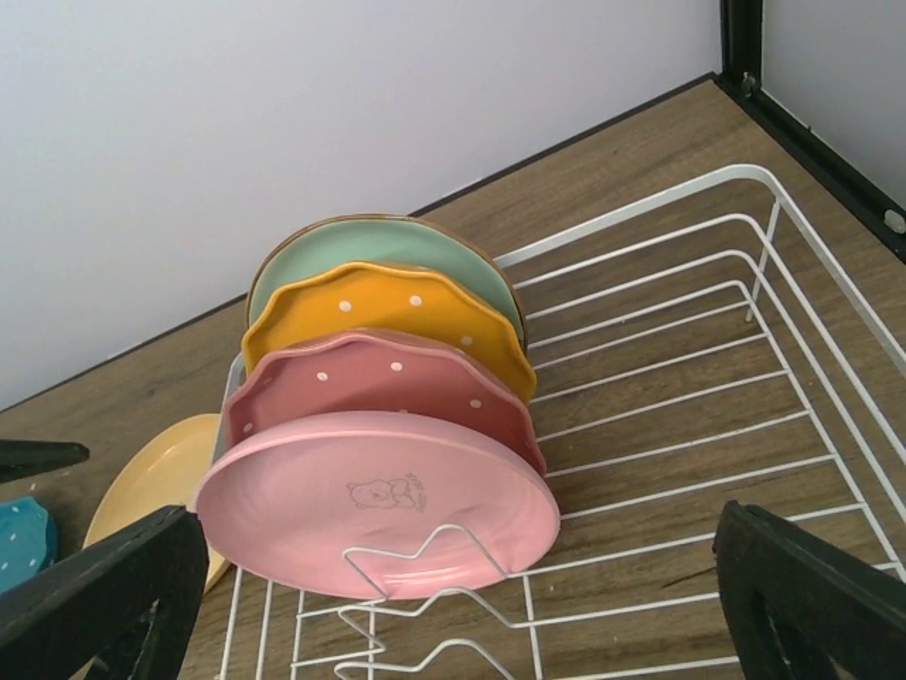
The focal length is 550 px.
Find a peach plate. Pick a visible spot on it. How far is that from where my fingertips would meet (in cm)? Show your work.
Where the fingertips would meet: pixel (459, 539), depth: about 9.5 cm
Peach plate: pixel (363, 369), depth: about 30.8 cm
Ahead = object depth - fingertip depth = 30.8 - 9.5 = 21.3 cm
Right of the fingertips: about -5.0 cm
Down from the fingertips: about -1.8 cm
Total distance = sqrt(ahead^2 + right^2 + down^2) = sqrt(21.3^2 + (-5.0)^2 + (-1.8)^2) = 22.0 cm
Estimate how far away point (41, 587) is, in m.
0.065
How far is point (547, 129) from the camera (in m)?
0.637
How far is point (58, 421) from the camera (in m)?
0.721
